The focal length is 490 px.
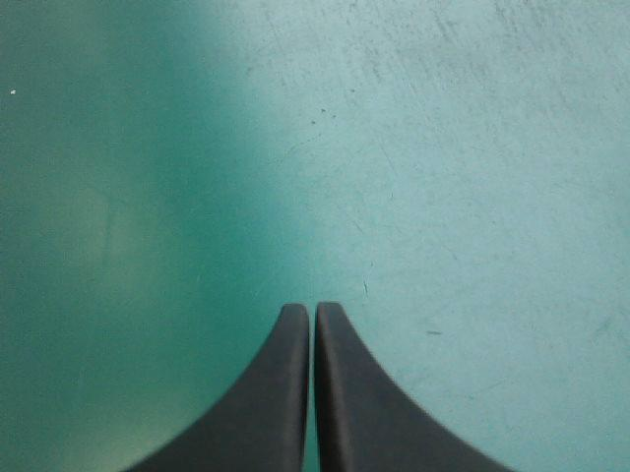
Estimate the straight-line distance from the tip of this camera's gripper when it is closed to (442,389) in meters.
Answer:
0.202

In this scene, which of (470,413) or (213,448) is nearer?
(213,448)

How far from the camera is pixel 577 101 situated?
0.360m

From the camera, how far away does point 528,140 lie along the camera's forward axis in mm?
352

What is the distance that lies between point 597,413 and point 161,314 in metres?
0.272

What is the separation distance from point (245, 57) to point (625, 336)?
34.5 cm

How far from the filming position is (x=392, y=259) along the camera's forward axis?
12.93 inches

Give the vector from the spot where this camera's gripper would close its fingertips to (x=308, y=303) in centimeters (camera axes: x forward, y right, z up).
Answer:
(20.4, -0.3, -3.0)

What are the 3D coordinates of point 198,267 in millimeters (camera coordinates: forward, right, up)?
(344, -80, -40)

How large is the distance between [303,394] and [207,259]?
0.880ft

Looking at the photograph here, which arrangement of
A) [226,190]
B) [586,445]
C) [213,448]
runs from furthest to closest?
[226,190] → [586,445] → [213,448]

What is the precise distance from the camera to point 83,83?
0.433 m

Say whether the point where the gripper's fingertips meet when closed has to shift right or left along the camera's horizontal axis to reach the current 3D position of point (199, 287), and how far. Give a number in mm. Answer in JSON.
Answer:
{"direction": "left", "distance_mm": 79}

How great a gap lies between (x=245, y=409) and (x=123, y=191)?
1.112ft

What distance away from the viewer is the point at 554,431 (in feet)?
0.904

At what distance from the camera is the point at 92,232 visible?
368 mm

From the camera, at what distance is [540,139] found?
0.351 meters

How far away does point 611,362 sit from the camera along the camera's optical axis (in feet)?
0.940

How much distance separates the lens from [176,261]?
1.146 ft

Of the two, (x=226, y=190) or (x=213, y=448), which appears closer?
(x=213, y=448)

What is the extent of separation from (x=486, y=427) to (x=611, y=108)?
0.241m

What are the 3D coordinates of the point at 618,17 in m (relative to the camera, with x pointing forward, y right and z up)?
(0.387, 0.242, 0.154)

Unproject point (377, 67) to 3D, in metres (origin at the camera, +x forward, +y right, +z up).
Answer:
(0.397, 0.054, 0.118)

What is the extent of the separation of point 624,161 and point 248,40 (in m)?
0.307

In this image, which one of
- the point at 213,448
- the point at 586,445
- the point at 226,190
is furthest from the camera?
the point at 226,190

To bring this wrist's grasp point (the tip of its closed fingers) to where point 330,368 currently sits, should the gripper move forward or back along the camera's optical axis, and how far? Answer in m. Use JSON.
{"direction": "back", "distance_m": 0.033}
